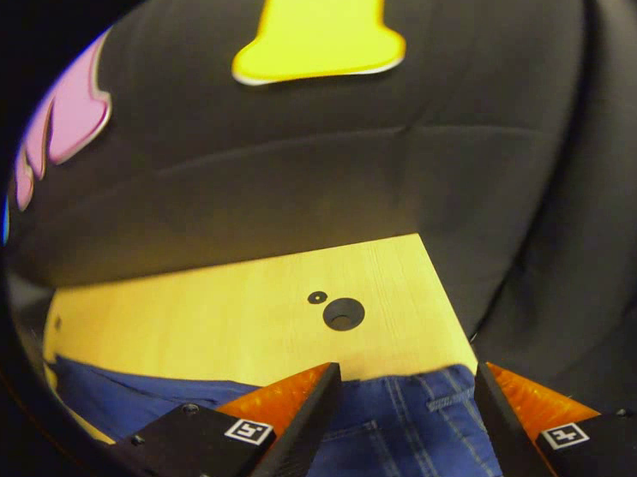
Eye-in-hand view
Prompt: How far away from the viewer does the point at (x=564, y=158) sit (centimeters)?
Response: 28.2 centimeters

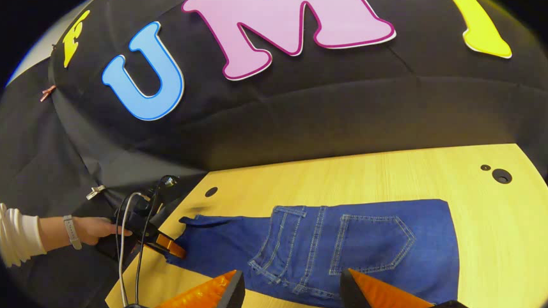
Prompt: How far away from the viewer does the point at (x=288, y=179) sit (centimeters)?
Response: 57.2 centimeters

